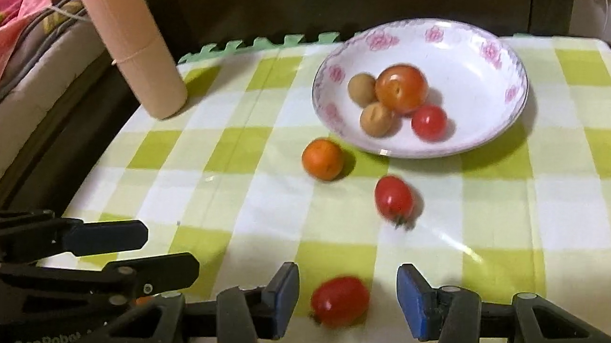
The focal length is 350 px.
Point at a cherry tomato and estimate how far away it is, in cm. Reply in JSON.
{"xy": [394, 197], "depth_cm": 22.8}
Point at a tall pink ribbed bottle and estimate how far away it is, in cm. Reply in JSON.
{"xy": [133, 42], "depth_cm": 28.4}
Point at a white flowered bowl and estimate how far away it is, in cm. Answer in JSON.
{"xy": [486, 89], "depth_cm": 28.4}
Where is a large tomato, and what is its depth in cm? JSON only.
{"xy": [400, 87], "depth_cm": 26.2}
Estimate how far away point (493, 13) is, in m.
0.327
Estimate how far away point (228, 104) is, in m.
0.359
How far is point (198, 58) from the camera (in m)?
0.440
